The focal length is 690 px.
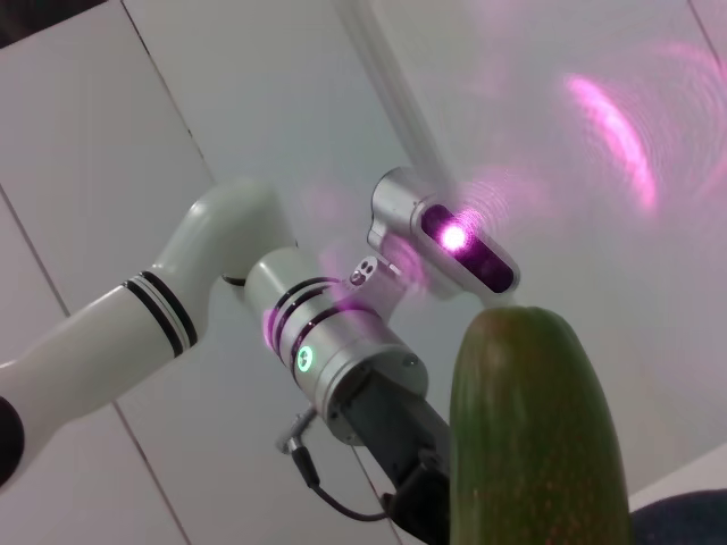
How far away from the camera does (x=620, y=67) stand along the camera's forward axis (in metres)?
0.58

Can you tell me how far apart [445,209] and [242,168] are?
93.8 cm

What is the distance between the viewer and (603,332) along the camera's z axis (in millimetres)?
855

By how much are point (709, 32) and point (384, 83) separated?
753 millimetres

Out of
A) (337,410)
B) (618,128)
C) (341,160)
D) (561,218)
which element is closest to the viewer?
(337,410)

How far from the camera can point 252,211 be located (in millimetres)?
424

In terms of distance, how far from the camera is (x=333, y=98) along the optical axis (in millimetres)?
1189

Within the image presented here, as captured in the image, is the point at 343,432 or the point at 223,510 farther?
the point at 223,510

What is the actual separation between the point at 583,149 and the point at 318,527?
3.119 feet

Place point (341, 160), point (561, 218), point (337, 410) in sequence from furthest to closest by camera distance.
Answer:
point (341, 160) → point (561, 218) → point (337, 410)

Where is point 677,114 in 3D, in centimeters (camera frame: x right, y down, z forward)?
(23.9, -12.5, 54.2)

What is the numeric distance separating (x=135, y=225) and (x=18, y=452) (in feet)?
3.10

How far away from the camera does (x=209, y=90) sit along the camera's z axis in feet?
3.96

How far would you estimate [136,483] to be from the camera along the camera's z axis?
1.28 m

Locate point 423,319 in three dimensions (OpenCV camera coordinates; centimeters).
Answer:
(9.5, 8.3, 126.0)

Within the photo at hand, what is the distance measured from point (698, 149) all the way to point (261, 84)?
32.60 inches

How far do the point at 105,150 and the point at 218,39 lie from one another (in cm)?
28.3

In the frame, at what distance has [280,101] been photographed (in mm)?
1201

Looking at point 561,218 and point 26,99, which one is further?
point 26,99

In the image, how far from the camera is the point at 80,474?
49.77 inches

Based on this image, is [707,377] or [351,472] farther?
[351,472]

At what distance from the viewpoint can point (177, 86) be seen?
3.975 ft

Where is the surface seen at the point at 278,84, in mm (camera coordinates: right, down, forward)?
(-160, -329, 1197)
